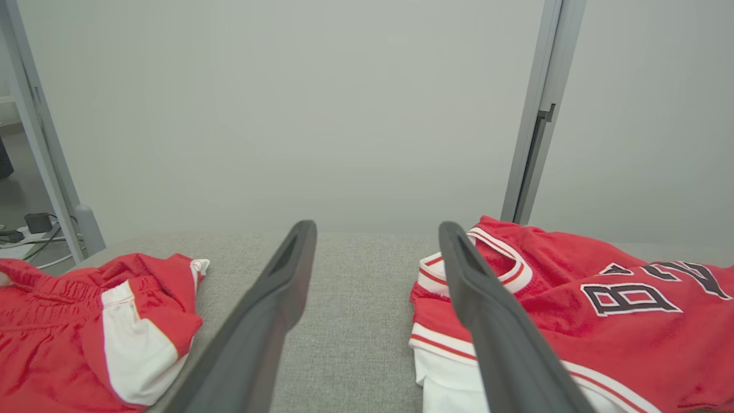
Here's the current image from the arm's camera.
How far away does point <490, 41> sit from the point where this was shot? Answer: It's 559 millimeters away.
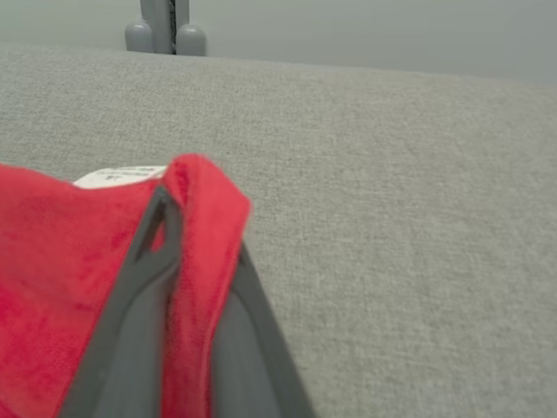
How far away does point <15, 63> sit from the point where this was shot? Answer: It's 272 millimeters away.
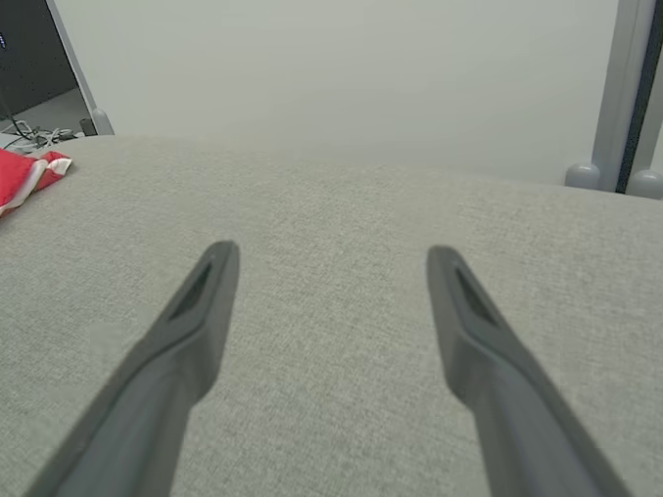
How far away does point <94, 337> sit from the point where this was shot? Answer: It's 261 millimeters away.
